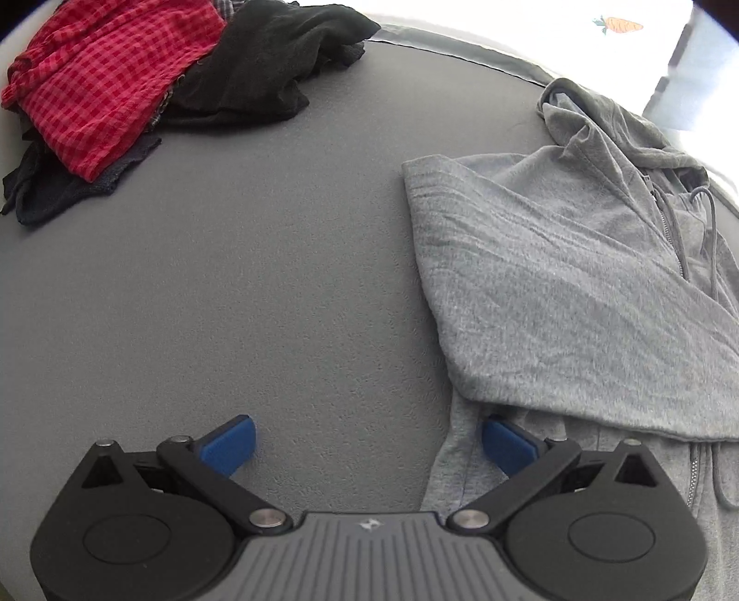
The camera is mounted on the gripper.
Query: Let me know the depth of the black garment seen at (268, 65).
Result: Close to 22.3 cm.
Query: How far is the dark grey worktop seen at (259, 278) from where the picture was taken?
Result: Approximately 18.3 cm.
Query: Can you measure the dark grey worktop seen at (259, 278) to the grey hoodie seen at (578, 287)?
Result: Looks like 17.7 cm.
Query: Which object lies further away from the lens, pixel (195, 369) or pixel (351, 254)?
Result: Pixel (351, 254) is deeper.
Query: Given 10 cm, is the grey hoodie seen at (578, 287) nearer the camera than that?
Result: No
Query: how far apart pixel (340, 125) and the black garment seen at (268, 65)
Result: It comes to 9.2 cm.
